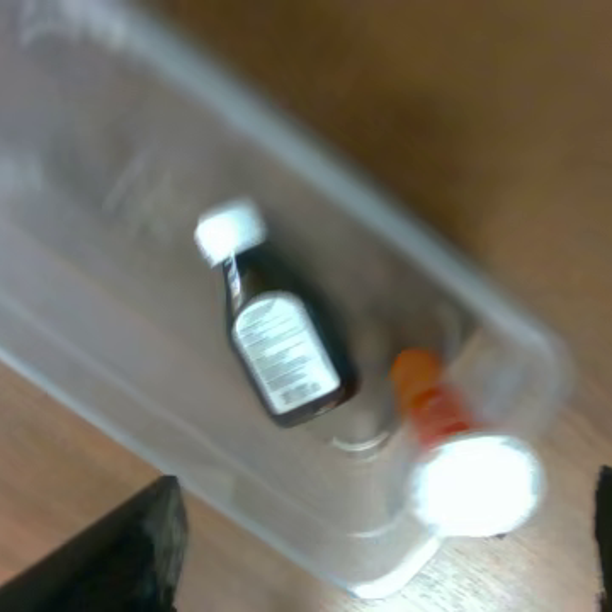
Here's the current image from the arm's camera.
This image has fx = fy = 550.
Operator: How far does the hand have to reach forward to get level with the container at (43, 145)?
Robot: 22.4 cm
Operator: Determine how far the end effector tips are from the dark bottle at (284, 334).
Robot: 17.8 cm
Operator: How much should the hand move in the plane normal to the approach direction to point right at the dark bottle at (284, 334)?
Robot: Left 4.2 cm, down 5.3 cm
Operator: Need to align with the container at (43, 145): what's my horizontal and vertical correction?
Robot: Left 17.3 cm, up 2.8 cm
